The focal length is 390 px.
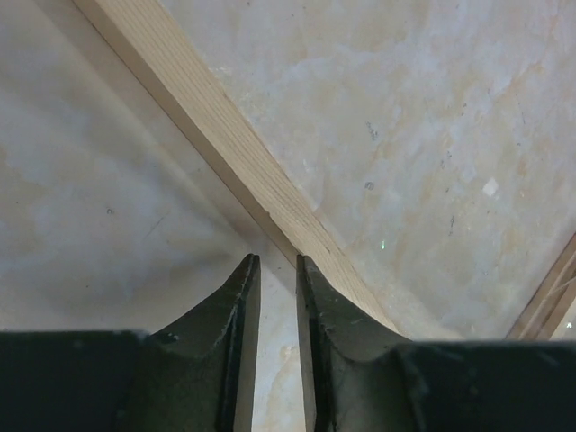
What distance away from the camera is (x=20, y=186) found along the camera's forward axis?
11.6cm

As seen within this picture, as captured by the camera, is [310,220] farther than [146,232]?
Yes

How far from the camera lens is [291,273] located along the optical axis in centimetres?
17.3

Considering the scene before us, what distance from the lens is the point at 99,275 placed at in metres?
0.13

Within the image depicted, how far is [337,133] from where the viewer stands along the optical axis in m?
0.17

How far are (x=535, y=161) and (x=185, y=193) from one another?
0.768ft

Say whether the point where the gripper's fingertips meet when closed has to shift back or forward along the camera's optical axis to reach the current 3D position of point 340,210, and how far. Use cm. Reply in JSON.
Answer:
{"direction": "forward", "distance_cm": 3.2}

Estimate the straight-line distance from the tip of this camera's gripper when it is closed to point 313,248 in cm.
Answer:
2.0

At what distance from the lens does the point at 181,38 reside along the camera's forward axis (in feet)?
0.40

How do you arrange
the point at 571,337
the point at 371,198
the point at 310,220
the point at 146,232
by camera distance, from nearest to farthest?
the point at 146,232 < the point at 310,220 < the point at 371,198 < the point at 571,337

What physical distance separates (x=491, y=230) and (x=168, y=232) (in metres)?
0.20

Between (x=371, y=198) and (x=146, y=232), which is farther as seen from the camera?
(x=371, y=198)

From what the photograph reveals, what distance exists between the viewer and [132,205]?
0.13 m

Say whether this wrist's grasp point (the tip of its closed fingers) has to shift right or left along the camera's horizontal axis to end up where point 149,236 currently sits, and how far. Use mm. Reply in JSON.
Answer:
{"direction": "left", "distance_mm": 46}

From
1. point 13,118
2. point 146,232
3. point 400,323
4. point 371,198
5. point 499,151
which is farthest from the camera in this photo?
point 499,151

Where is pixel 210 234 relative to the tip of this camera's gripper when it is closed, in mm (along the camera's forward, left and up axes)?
(1, 26, 12)

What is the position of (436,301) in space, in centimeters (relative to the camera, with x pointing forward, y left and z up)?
(22.9, -8.7, -5.0)

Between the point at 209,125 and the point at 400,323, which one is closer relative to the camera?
the point at 209,125

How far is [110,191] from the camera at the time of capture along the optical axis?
0.423 feet

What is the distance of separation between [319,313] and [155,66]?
0.09m

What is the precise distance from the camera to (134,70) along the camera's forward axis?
0.406ft

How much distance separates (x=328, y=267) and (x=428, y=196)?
78 mm

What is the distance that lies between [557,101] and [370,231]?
0.578 ft

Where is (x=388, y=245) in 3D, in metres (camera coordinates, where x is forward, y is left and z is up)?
(0.201, -0.051, -0.015)

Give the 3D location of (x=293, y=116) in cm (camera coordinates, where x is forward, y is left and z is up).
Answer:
(16.1, -0.2, 4.1)

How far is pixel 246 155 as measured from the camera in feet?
0.45

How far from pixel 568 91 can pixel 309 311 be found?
0.27 meters
